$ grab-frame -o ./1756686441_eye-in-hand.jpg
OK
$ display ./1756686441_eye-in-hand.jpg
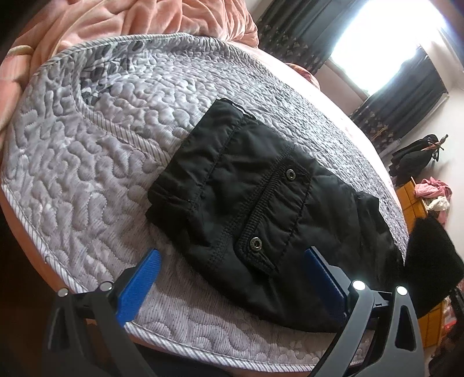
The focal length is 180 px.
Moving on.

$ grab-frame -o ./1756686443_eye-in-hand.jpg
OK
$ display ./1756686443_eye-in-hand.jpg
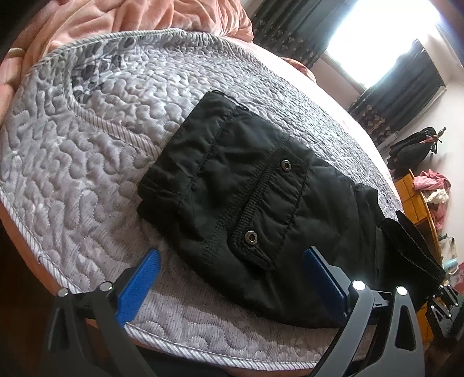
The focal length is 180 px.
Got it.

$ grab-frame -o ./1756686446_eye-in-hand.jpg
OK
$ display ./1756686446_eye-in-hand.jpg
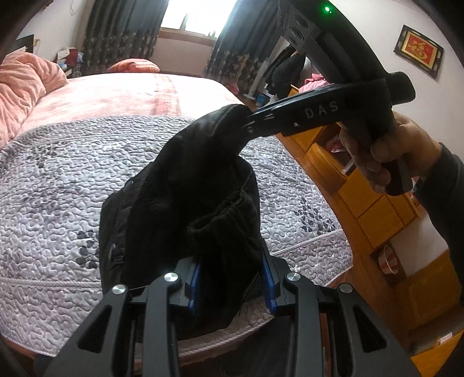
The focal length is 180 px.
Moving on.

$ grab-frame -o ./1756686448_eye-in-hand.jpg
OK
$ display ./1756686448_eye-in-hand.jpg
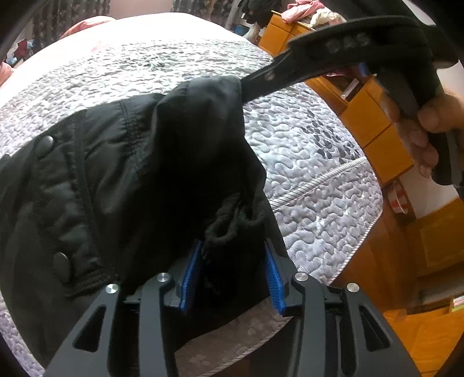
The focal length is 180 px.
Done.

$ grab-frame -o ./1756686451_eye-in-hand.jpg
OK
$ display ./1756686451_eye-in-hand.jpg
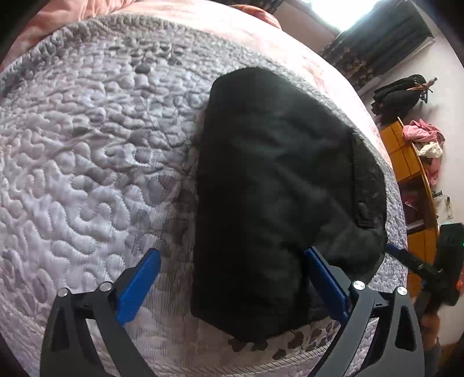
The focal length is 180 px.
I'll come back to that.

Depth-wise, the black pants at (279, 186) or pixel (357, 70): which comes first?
the black pants at (279, 186)
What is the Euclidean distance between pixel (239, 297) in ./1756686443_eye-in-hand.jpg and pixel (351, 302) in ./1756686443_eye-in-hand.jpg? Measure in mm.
85mm
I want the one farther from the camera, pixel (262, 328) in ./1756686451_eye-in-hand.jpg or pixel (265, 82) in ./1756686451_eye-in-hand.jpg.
pixel (265, 82) in ./1756686451_eye-in-hand.jpg
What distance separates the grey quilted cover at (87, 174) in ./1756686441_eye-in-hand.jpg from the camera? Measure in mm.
129mm
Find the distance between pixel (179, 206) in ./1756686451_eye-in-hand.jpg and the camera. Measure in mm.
156mm
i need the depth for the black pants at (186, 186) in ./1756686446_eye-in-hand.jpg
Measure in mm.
120mm
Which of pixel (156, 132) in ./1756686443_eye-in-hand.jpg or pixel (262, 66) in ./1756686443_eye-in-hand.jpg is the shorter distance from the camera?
pixel (156, 132) in ./1756686443_eye-in-hand.jpg
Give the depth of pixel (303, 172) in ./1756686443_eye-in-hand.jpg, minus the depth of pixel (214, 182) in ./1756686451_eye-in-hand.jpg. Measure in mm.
60mm
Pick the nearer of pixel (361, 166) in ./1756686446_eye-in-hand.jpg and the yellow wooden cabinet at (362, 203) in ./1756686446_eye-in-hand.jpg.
pixel (361, 166) in ./1756686446_eye-in-hand.jpg
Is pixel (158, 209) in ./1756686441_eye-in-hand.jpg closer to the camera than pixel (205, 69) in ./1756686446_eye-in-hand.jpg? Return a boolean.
true
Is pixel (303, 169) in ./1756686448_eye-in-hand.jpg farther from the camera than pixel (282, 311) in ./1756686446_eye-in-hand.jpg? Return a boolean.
true
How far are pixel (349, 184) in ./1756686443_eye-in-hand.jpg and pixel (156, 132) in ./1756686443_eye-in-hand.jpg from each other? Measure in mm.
284mm
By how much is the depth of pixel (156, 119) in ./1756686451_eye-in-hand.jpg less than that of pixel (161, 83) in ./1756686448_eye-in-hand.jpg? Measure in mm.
96mm
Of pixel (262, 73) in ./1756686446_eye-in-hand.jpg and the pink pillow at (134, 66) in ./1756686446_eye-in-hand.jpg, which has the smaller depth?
the pink pillow at (134, 66) in ./1756686446_eye-in-hand.jpg
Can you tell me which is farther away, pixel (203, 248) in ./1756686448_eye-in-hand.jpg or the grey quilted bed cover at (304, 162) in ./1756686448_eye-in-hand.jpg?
the grey quilted bed cover at (304, 162) in ./1756686448_eye-in-hand.jpg
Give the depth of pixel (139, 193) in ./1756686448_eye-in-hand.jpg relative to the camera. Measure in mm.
88mm
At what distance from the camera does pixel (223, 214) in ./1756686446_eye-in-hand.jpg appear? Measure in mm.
100mm
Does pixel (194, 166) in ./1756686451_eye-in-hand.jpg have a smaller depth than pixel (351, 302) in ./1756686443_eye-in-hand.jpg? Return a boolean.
false
